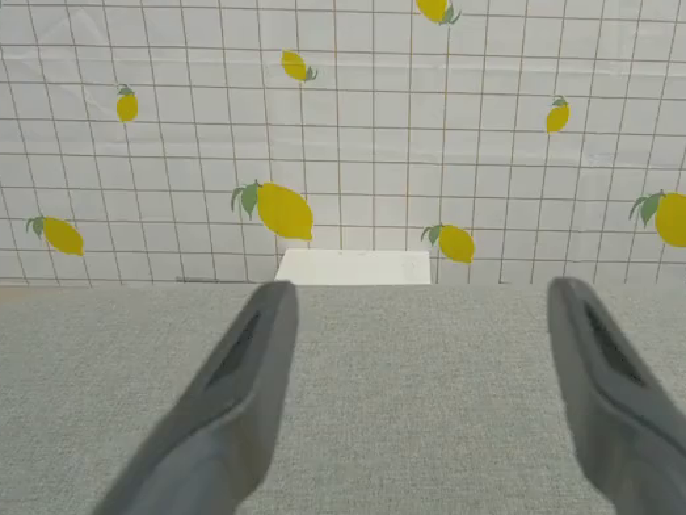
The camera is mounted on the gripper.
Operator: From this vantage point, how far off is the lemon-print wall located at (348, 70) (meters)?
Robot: 0.852 m
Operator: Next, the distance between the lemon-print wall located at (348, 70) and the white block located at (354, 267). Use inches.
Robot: 10.9 in
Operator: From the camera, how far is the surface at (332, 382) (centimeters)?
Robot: 34.4 cm
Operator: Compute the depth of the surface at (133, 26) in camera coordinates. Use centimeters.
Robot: 85.2 cm
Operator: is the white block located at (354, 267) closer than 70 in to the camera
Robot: Yes
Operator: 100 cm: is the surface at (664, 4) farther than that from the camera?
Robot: No
